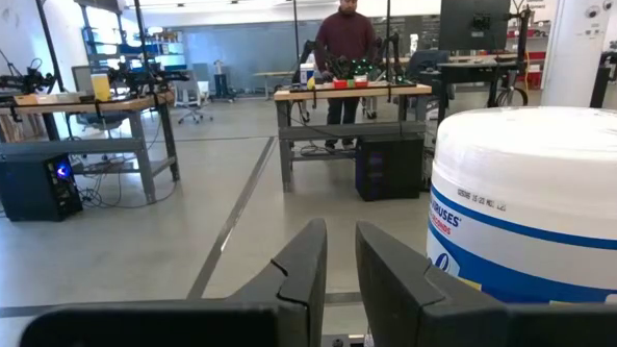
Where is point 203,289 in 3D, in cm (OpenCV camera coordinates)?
(-50.9, 56.0, 162.5)

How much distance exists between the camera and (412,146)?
253.0 centimetres

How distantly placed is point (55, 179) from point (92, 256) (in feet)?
2.583

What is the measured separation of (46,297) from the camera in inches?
63.70

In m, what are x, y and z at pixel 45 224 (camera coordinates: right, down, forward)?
(-1.856, 0.359, 2.352)

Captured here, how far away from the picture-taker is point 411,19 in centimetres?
422.7

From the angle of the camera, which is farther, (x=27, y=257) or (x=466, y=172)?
(x=27, y=257)

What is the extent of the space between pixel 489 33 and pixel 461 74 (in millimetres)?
433

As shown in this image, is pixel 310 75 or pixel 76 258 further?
pixel 310 75

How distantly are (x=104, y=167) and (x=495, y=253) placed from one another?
3.379m

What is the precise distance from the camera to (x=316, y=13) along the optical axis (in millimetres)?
5014

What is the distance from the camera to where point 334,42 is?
3.401 m

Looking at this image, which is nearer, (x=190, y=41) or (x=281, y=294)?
(x=281, y=294)

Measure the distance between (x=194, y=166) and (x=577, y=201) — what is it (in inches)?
136.89

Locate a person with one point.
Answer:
[344, 47]

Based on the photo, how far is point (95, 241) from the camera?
2102 mm

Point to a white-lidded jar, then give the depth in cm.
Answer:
(537, 202), 12.1 cm

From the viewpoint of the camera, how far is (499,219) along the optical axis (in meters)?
0.128

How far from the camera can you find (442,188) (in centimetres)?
15.4
